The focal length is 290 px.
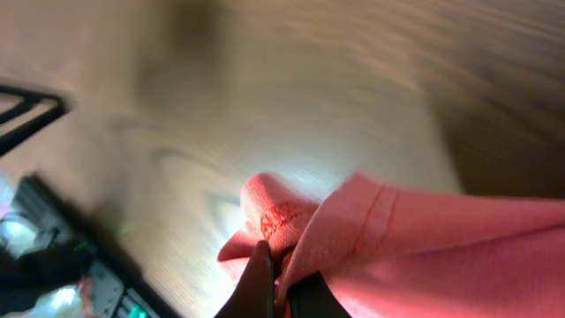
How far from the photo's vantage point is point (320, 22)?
31.3cm

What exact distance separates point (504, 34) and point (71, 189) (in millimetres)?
608

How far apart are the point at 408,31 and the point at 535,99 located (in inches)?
4.86

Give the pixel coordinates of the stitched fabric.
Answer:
(424,238)

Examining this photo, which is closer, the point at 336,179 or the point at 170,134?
the point at 336,179

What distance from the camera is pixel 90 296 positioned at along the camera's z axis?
399 millimetres

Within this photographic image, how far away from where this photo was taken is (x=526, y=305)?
0.197m

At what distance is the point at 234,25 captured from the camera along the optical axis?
1.165 ft

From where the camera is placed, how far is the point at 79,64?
0.467 metres

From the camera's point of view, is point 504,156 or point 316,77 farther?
point 316,77

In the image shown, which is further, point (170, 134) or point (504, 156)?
point (170, 134)

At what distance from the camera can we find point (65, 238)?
43.1 centimetres

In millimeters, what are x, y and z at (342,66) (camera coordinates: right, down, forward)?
(66, -97, 303)

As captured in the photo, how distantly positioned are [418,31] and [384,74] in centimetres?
5.0

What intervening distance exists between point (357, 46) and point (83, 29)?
446 millimetres

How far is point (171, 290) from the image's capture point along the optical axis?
1.274ft

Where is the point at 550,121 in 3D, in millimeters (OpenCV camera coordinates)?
(225, -30, 236)

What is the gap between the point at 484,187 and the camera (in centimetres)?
25.3
